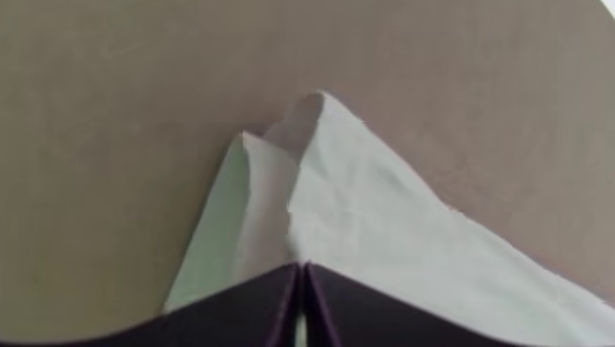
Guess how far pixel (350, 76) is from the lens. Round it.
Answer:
I'd say 19 centimetres.
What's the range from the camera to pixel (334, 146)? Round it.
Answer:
About 19 centimetres from the camera.
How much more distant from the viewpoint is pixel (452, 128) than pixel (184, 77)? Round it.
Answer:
Around 5 centimetres deeper.
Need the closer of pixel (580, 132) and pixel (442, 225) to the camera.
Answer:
Pixel (442, 225) is closer.
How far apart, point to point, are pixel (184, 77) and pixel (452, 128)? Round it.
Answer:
Around 12 centimetres, point to point.
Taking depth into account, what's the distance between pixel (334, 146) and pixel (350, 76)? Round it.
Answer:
My estimate is 3 centimetres.
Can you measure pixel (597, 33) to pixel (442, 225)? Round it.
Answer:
Roughly 16 centimetres in a straight line.
